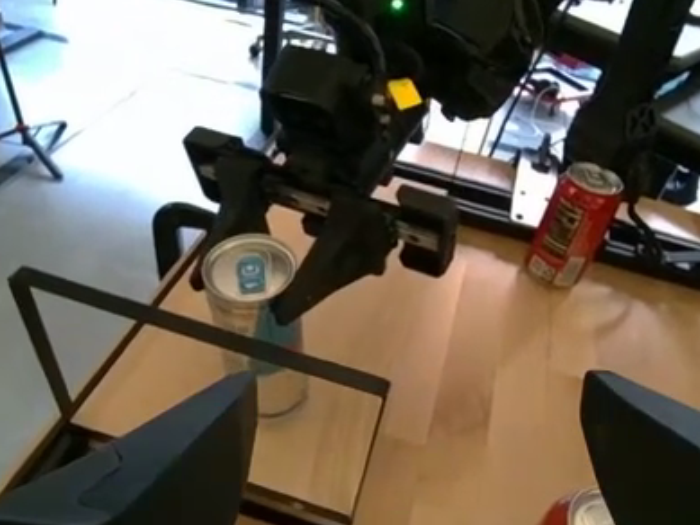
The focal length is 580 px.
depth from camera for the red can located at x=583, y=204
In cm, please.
About 56.0cm
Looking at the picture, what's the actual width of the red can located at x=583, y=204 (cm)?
About 6.2cm
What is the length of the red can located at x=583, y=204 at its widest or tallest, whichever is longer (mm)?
About 129mm
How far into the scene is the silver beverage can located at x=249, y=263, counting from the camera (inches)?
About 12.8in
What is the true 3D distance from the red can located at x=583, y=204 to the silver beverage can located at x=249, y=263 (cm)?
About 37.1cm
